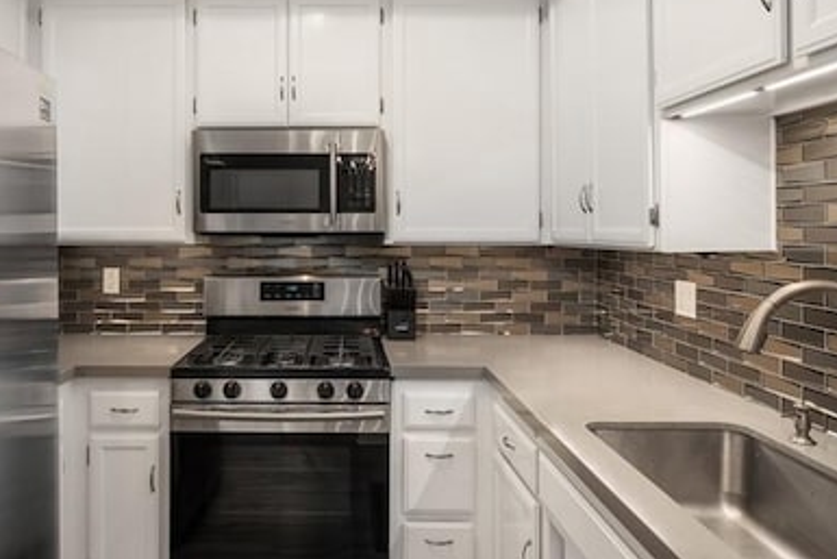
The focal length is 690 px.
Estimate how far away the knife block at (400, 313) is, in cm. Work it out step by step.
Edge pixels: (400, 287), (400, 339)
Actual size ≈ 21.1 cm
Size in pixels = 339 - 287 = 52 px
Distance = focal length · actual size / size in pixels = 690 · 21.1 / 52 = 280.0 cm
